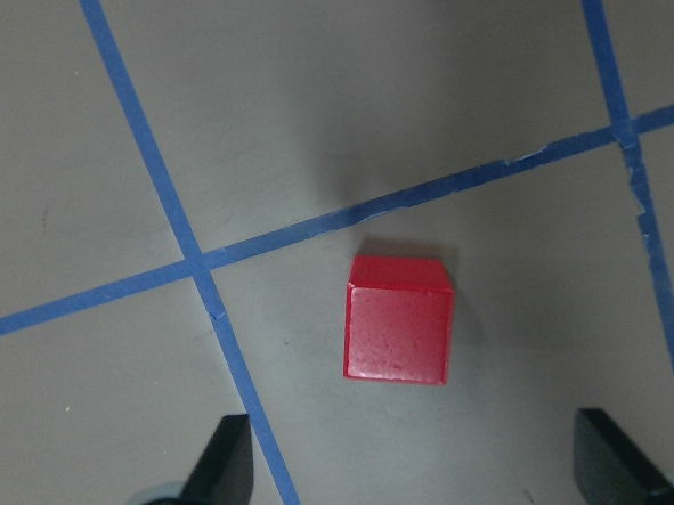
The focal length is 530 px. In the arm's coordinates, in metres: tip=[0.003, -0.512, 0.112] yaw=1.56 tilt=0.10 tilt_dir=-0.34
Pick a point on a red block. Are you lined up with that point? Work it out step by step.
Red block: at (399, 296)
Where the gripper would land: (401, 322)
Error right in the picture ~ 0.000 m
Error up in the picture ~ 0.012 m
Picture right, in the arm's axes = (cos(yaw), sin(yaw)) = (cos(1.56), sin(1.56)) = (0.011, 1.000)
Picture up, in the arm's axes = (-sin(yaw), cos(yaw)) = (-1.000, 0.011)
Move = error right * picture right + error up * picture up = 0.000 * (0.011, 1.000) + 0.012 * (-1.000, 0.011) = (-0.012, 0.000) m
Goal = tip + move = (0.003, -0.512) + (-0.012, 0.000) = (-0.009, -0.512) m
Length of the move = sqrt((-0.012)**2 + 0.000**2) = 0.012 m
Lined up (within 0.02 m)? 0.012 < 0.02, so yes
